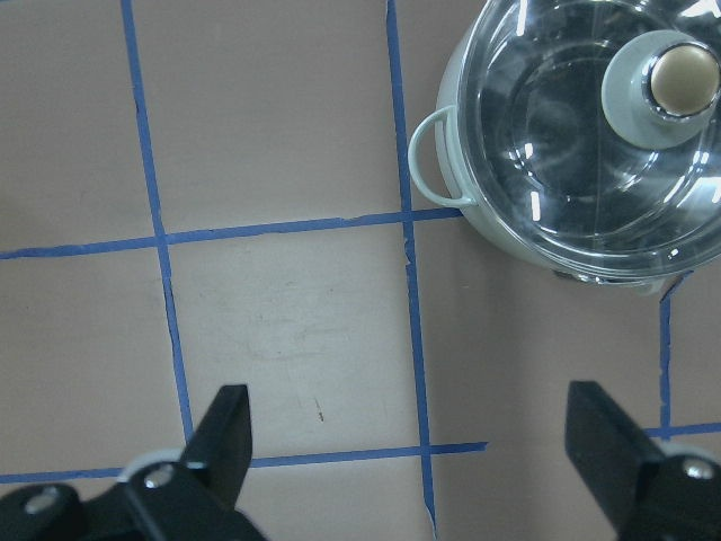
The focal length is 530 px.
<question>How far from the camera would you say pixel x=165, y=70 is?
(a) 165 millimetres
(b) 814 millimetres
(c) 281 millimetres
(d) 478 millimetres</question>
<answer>d</answer>
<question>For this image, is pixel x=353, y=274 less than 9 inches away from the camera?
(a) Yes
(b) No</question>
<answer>b</answer>
